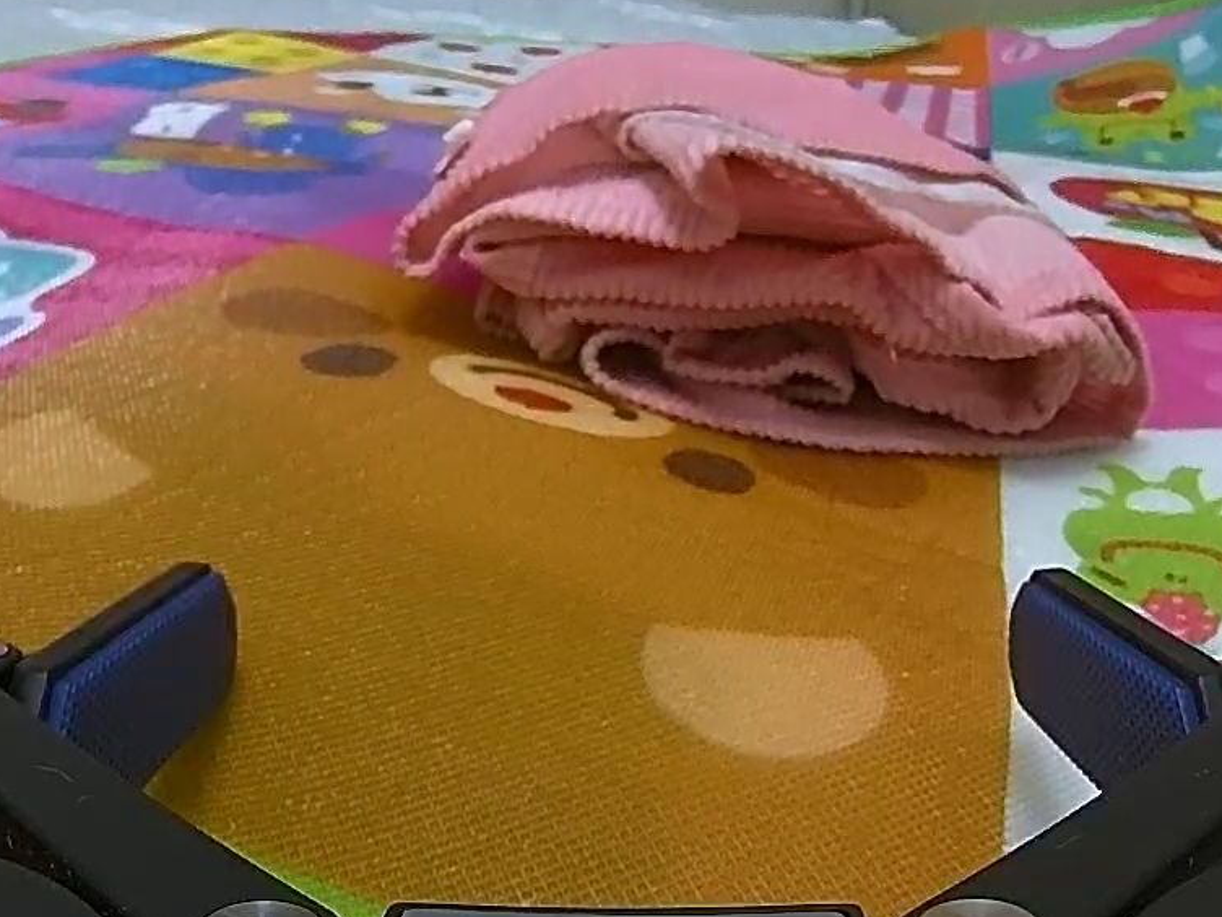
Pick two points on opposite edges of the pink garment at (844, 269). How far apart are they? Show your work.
True span ≈ 16.3 cm
Edge pixels: (444, 170), (1141, 344)
Span in the image = √((1141 - 444)² + (344 - 170)²) = 718 px
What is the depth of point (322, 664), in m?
0.153
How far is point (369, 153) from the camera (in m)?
0.461
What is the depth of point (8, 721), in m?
0.080
